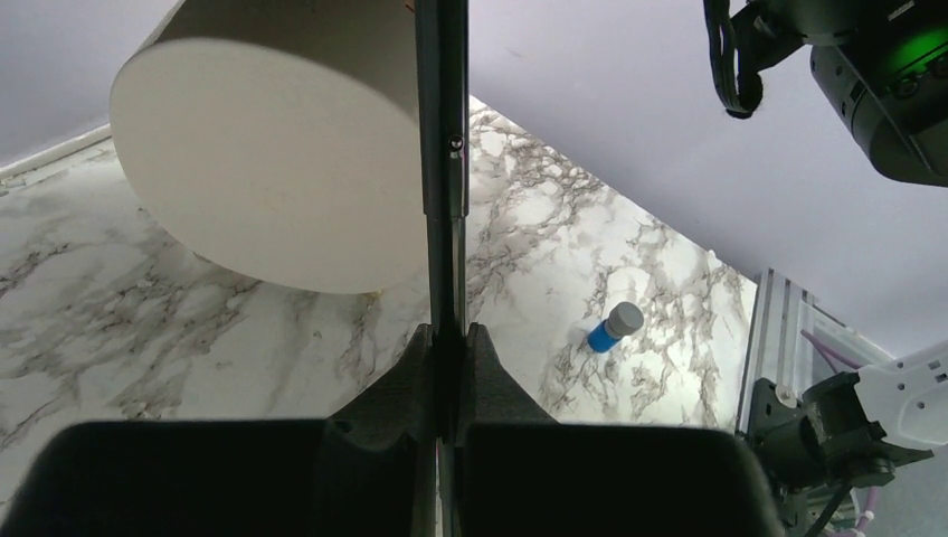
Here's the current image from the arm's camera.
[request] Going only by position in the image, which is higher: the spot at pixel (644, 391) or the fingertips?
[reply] The fingertips are higher in the image.
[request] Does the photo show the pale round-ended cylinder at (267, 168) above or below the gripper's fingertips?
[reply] In the photo, the pale round-ended cylinder at (267, 168) is above the gripper's fingertips.
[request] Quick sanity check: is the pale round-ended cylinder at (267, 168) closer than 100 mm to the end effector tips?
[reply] no
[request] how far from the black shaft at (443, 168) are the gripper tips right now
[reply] I'd put it at 69 mm.
